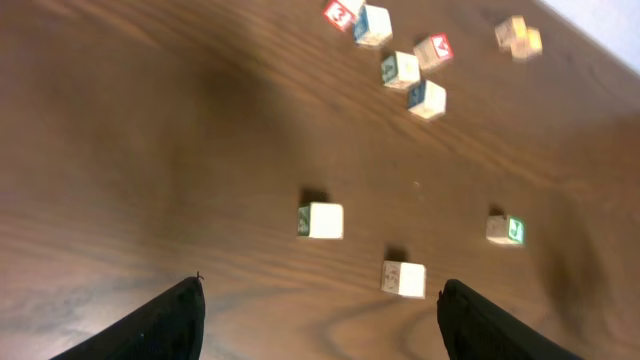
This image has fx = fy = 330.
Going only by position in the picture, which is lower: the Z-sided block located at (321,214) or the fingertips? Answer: the fingertips
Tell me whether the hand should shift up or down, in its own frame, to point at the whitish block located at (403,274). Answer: down
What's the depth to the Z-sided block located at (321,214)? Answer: around 11.1 in
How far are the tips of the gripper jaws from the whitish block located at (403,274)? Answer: around 9.3 in
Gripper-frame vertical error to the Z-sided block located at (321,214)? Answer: down 3.1 in
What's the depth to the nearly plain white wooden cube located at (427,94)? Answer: around 14.4 in
